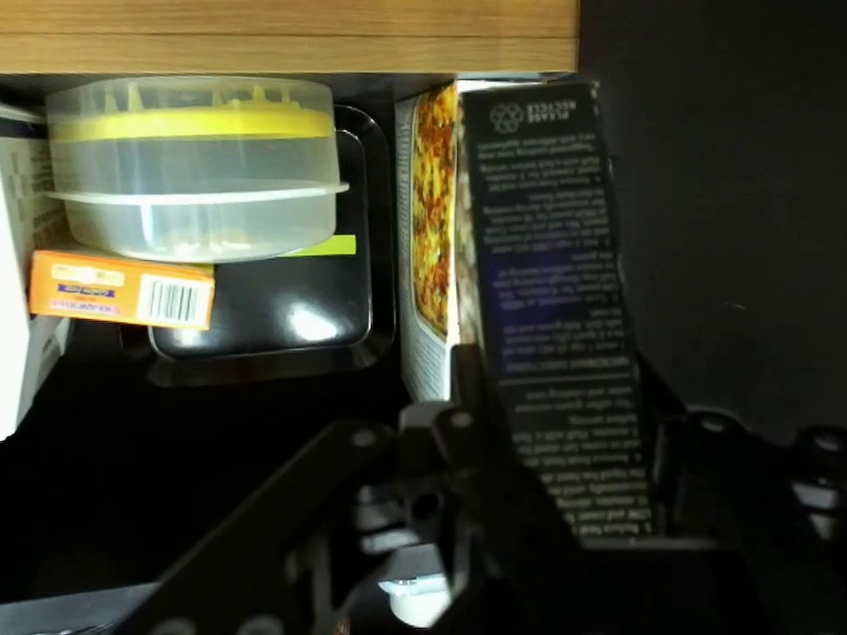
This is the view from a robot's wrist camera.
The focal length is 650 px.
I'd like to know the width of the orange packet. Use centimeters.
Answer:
About 4.0 cm
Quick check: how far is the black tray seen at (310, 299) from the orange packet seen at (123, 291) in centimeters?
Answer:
About 25.3 cm
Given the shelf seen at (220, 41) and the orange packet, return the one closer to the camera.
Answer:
The shelf
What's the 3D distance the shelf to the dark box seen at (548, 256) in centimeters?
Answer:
About 27.7 cm
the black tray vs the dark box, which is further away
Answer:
The black tray
